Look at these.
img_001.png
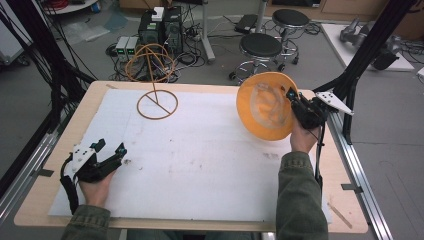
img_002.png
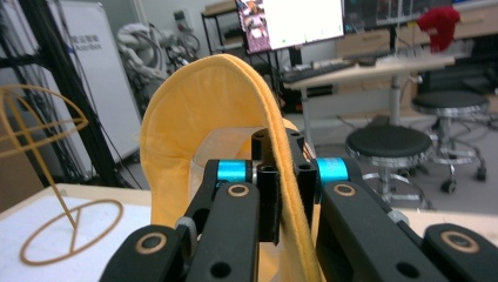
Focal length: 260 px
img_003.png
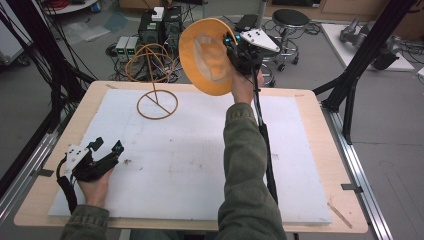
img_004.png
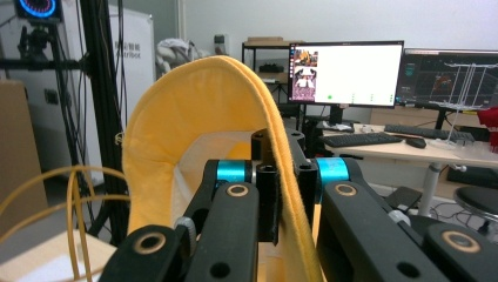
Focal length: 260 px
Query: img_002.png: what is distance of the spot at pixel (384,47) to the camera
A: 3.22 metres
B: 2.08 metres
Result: B
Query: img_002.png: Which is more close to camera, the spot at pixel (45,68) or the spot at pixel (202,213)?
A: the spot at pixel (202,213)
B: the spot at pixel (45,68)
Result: A
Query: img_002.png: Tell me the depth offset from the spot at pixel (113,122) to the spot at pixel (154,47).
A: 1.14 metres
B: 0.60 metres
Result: B
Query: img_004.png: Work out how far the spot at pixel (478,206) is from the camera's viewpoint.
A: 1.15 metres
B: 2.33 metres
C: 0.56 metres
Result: A
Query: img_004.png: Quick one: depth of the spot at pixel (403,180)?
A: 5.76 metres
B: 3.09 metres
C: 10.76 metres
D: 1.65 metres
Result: D
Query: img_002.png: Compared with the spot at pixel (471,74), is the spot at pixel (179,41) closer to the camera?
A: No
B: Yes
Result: A
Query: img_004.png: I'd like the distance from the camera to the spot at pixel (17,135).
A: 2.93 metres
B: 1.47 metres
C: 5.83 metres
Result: B
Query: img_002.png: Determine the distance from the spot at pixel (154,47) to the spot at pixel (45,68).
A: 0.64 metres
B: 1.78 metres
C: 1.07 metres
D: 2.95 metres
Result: B
